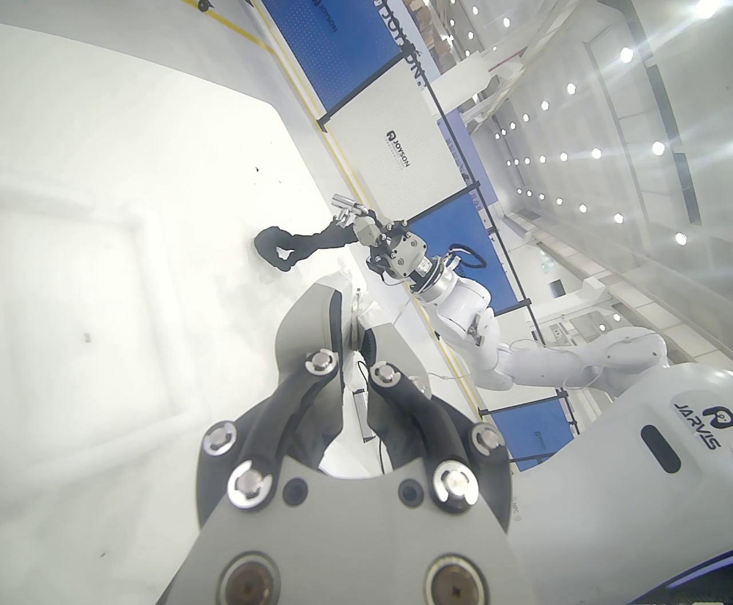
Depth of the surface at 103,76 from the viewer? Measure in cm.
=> 34.2 cm
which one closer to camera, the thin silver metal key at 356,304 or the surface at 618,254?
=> the thin silver metal key at 356,304
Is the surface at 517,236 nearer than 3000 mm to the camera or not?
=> no
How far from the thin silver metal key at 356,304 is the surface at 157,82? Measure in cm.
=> 57.2 cm
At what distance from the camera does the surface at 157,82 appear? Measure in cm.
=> 42.2 cm
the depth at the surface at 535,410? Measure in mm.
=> 3619 mm
